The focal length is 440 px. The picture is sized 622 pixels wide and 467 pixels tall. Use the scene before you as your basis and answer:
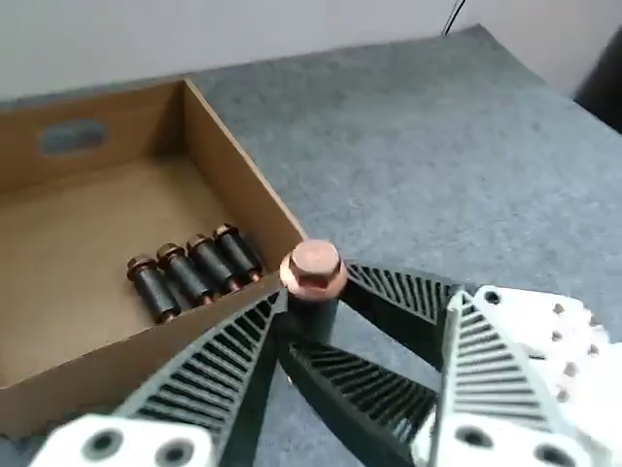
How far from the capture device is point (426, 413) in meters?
0.113

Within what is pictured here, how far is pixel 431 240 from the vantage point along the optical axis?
36.1 centimetres

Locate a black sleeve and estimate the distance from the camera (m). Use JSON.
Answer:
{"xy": [313, 313], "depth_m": 0.126}

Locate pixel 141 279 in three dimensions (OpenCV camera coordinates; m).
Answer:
(-0.099, 0.032, 0.269)

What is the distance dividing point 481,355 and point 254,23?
456 millimetres

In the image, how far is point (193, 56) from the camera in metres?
0.460

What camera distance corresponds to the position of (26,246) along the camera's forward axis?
0.287 m

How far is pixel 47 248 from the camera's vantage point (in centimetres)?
28.9

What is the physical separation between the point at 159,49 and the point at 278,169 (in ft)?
0.607

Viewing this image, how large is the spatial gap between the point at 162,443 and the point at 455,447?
1.82 inches

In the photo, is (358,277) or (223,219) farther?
(223,219)

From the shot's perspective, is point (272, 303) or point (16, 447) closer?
point (272, 303)

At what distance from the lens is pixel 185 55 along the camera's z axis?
0.455m

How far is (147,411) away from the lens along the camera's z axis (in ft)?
0.267

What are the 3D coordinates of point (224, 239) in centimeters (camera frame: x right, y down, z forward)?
(-5.4, 0.8, 29.5)

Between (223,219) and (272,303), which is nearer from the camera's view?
(272,303)

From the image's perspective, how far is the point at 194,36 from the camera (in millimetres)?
451

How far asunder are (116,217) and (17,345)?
0.337 feet
